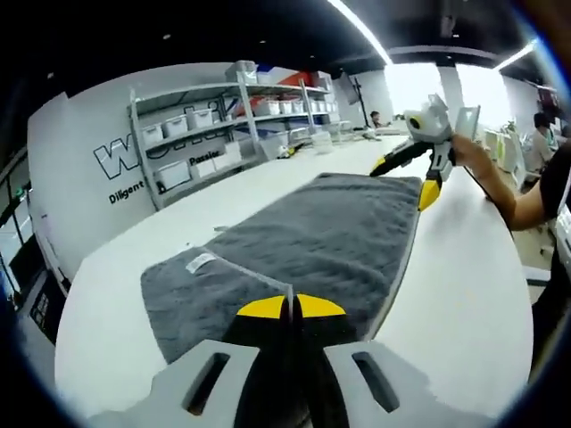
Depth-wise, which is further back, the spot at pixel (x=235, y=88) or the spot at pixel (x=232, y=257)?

the spot at pixel (x=235, y=88)

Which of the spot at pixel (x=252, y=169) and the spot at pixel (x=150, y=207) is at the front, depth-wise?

the spot at pixel (x=252, y=169)

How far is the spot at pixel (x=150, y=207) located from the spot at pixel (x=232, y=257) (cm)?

245.7 cm

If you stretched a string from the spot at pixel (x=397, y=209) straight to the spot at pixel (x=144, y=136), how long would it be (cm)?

231.3 cm

